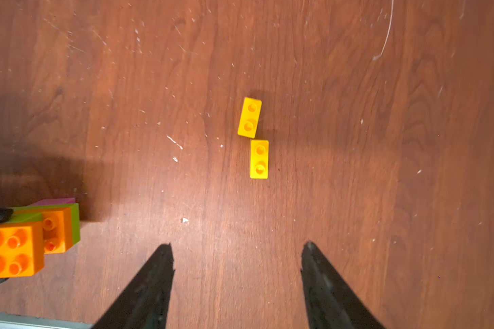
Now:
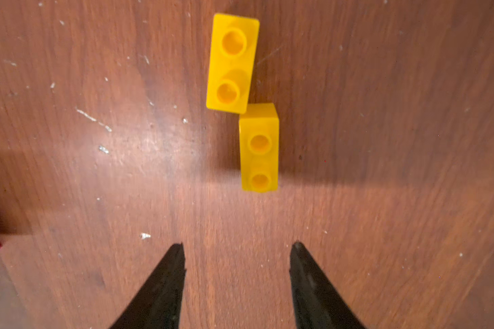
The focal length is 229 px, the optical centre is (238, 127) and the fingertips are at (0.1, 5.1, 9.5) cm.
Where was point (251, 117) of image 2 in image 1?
[257, 139]
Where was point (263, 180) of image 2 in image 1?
[261, 170]
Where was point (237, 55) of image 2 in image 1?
[253, 112]
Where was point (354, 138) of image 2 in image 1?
[304, 160]
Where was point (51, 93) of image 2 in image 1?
[157, 127]
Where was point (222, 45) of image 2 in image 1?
[247, 108]
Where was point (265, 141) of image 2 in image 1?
[263, 150]
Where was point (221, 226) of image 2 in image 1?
[233, 214]
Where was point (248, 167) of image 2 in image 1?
[254, 163]
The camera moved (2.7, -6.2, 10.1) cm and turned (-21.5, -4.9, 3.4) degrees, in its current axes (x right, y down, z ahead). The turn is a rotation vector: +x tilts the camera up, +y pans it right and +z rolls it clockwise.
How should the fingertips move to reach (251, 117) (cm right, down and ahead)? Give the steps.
Same point in image 1: (257, 139)
Lens distortion: small
Corrected for the turn = (257, 139) rotated by (21.5, 4.9, -3.4) degrees = (277, 48)
Disparity in y = 48 - 117 = -69 px
Pixels from centre = 48 - 127 = -79 px
Depth = (focal length · move down - pixels from centre · move ahead) / disparity = (229 · (-6.2) - (-79) · 10.1) / (-69) = (-1419.8 - (-797.9)) / (-69) = -621.9 / (-69) = 9.0 cm
Right of the camera = (x - centre x) · depth / focal length = (251 - 238) · 9.0 / 229 = 0.5 cm
Down from the camera = (y - centre y) · depth / focal length = (117 - 127) · 9.0 / 229 = -0.4 cm
Offset = (right, down, depth) - fingertips = (0.5, -0.4, 9.0) - (0.1, 5.1, 9.5) = (0.4, -5.5, -0.5) cm
Is that point where the fingertips would close? no
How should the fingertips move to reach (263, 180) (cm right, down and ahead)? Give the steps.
Same point in image 1: (261, 170)
Lens distortion: small
Corrected for the turn = (261, 170) rotated by (21.5, 4.9, -3.4) degrees = (281, 81)
Disparity in y = 81 - 180 = -99 px
Pixels from centre = 81 - 127 = -46 px
Depth = (focal length · move down - pixels from centre · move ahead) / disparity = (229 · (-6.2) - (-46) · 10.1) / (-99) = (-1419.8 - (-464.6)) / (-99) = -955.2 / (-99) = 9.6 cm
Right of the camera = (x - centre x) · depth / focal length = (263 - 238) · 9.6 / 229 = 1.0 cm
Down from the camera = (y - centre y) · depth / focal length = (180 - 127) · 9.6 / 229 = 2.2 cm
Offset = (right, down, depth) - fingertips = (1.0, 2.2, 9.6) - (0.1, 5.1, 9.5) = (0.9, -2.9, 0.1) cm
Is that point where the fingertips would close? no
